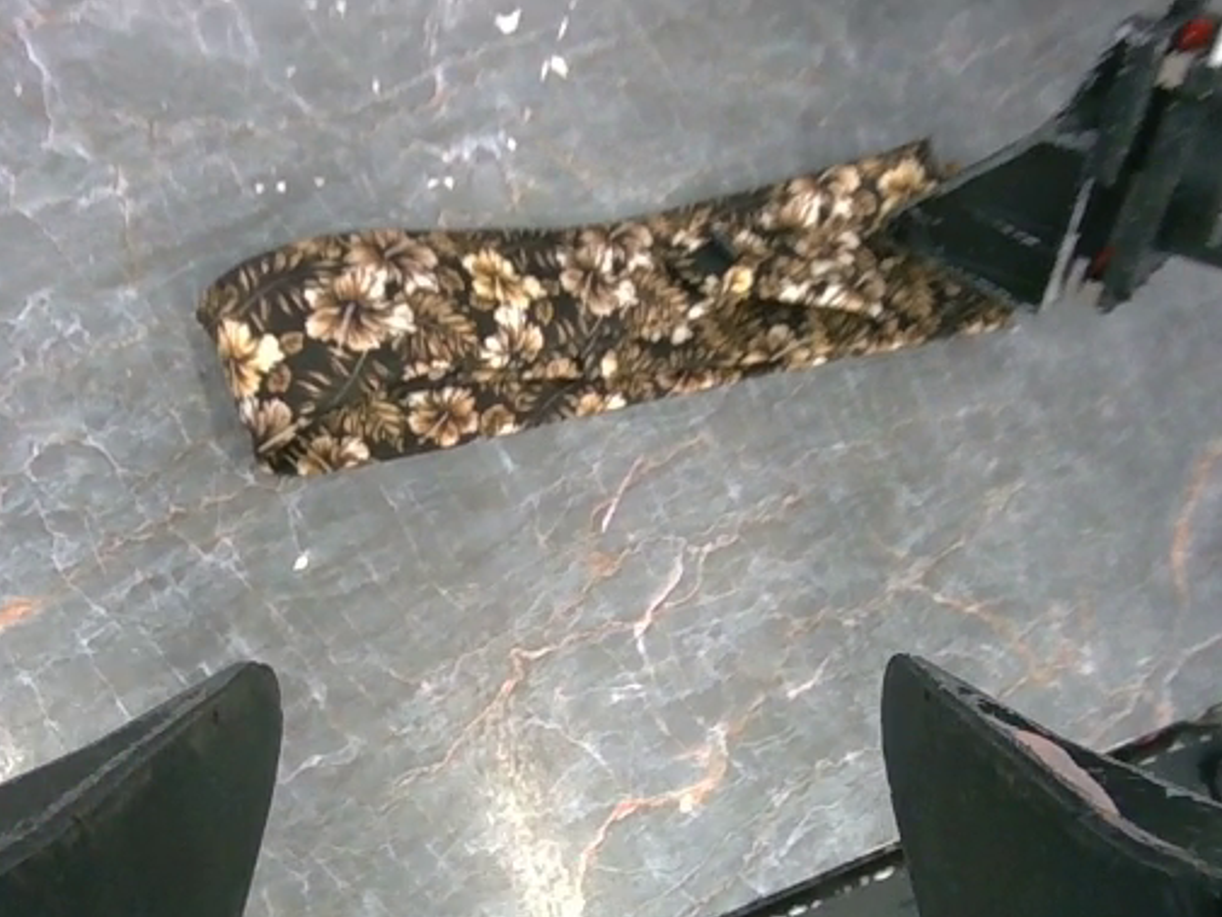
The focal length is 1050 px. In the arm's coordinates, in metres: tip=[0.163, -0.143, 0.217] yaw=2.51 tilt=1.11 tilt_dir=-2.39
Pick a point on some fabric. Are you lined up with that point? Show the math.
Fabric: at (434, 339)
Going straight down, the gripper lands at: (357, 726)
Offset right in the image ≈ 0.016 m
Offset up in the image ≈ 0.126 m
Image right, in the arm's axes = (cos(yaw), sin(yaw)) = (cos(2.51), sin(2.51)) = (-0.807, 0.590)
Image up, in the arm's axes = (-sin(yaw), cos(yaw)) = (-0.590, -0.807)
Move = offset right · image right + offset up · image up = 0.016 · (-0.807, 0.590) + 0.126 · (-0.590, -0.807) = (-0.087, -0.092) m
Goal = tip + move = (0.163, -0.143) + (-0.087, -0.092) = (0.076, -0.235) m
Distance to move = √((-0.087)² + (-0.092)²) = 0.127 m
Lined up (within 0.02 m)? 0.127 ≥ 0.02, so no
